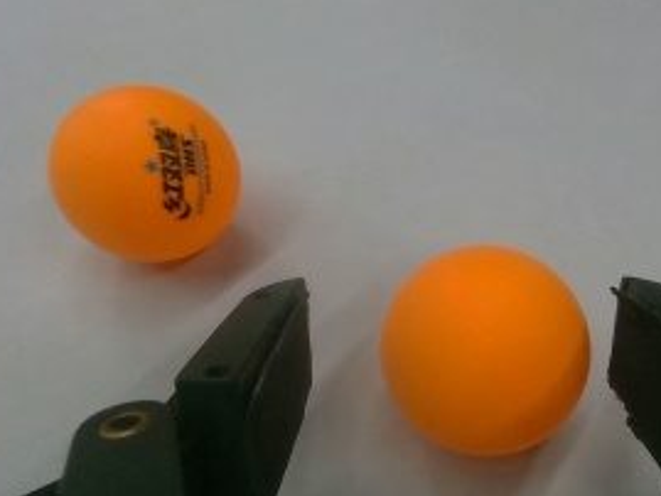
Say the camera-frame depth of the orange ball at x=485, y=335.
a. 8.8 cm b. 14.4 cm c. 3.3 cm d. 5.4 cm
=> a.
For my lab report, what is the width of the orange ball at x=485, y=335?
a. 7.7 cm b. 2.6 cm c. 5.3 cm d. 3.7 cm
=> d.
